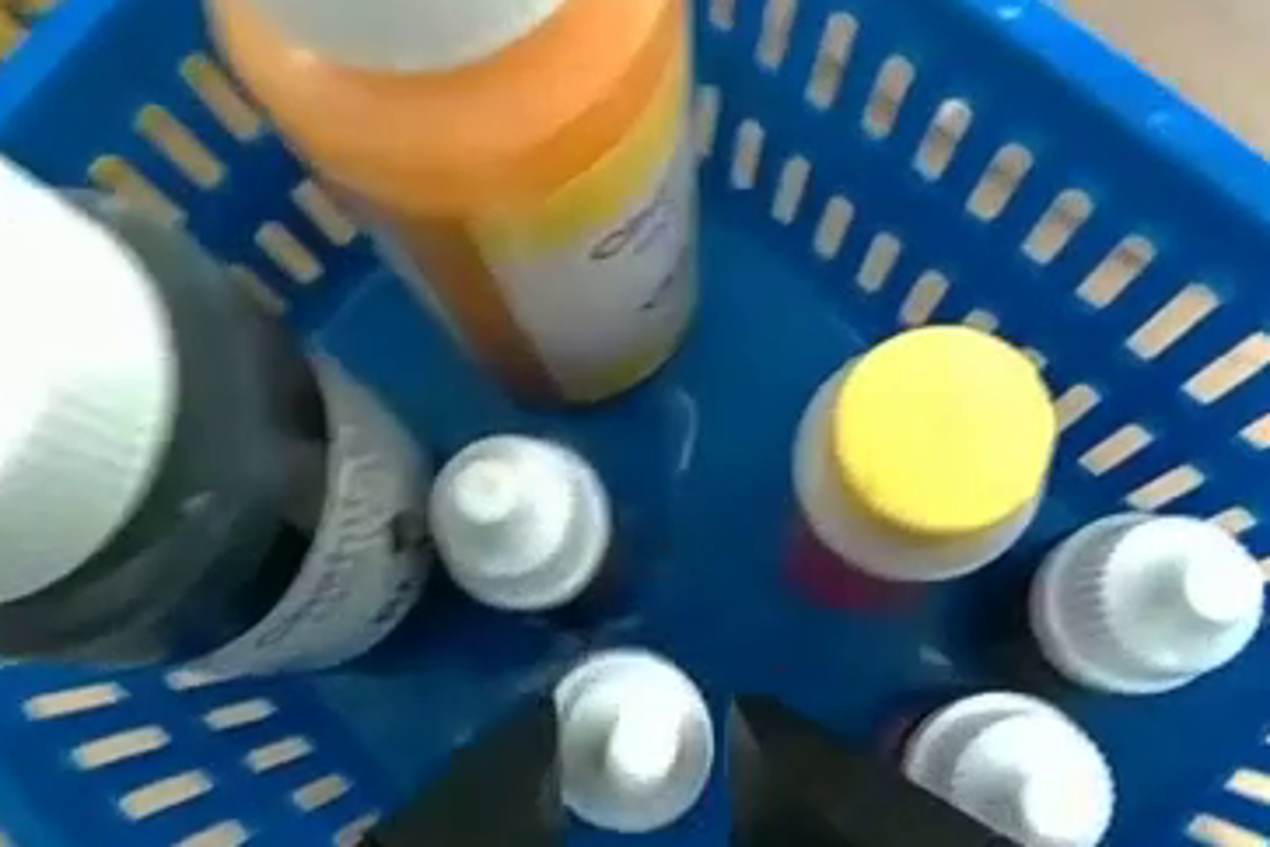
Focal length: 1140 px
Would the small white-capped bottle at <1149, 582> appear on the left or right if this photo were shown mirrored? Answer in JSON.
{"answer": "left"}
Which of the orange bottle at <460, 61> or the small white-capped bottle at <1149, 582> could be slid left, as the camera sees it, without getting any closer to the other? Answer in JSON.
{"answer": "the orange bottle"}
